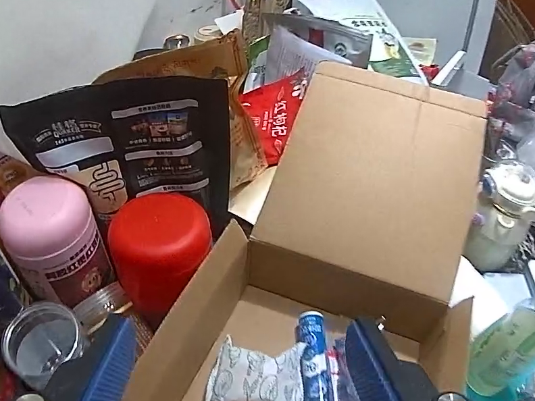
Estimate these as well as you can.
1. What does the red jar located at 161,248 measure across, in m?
0.094 metres
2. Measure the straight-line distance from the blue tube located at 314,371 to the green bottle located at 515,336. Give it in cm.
21.3 centimetres
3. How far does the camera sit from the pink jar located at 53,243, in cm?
38.5 centimetres
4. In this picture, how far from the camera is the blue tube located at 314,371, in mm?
399 millimetres
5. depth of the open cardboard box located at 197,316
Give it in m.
0.383 metres
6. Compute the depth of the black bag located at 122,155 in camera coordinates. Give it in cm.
42.7 centimetres
